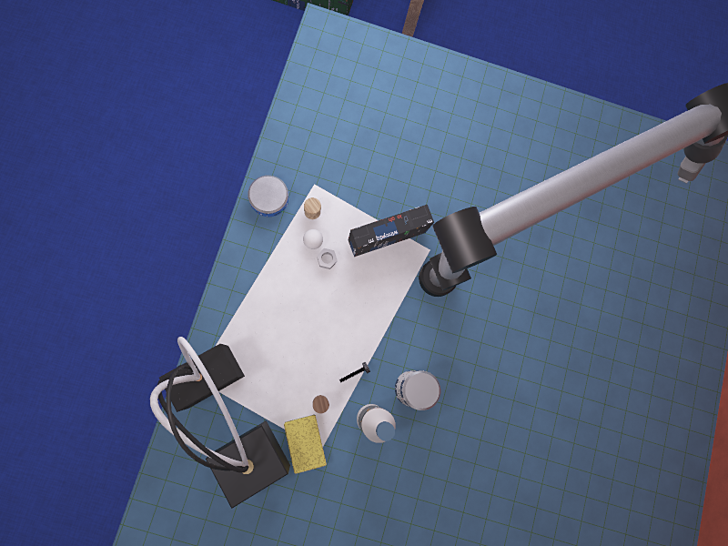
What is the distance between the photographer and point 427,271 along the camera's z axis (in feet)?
3.763

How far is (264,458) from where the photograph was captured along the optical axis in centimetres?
98.9

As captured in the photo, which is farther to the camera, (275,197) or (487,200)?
(487,200)

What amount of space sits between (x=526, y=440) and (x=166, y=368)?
126.9cm

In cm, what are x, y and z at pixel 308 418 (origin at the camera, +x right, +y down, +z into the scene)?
(-11.0, 29.0, 107.7)

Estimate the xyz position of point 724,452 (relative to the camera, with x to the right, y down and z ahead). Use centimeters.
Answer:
(76.1, 37.9, 113.8)

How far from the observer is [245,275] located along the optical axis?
1.144 metres

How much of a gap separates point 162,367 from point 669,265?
5.180 ft

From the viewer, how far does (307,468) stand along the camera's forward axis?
1.060 m

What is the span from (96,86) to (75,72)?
0.097 m

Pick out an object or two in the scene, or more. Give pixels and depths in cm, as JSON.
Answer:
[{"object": "nut", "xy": [331, 254], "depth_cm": 114.8}, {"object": "cylinder", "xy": [320, 404], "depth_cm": 105.8}, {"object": "can", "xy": [418, 389], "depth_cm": 102.8}, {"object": "box", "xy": [390, 230], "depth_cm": 109.5}]

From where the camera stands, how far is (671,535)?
113.4 cm

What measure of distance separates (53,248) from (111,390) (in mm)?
547

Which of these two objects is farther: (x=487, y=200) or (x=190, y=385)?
(x=487, y=200)

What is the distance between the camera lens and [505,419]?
3.750 feet

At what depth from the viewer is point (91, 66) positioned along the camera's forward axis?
2041 mm

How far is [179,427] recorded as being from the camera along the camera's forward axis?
2.822 ft

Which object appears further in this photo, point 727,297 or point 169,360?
point 169,360
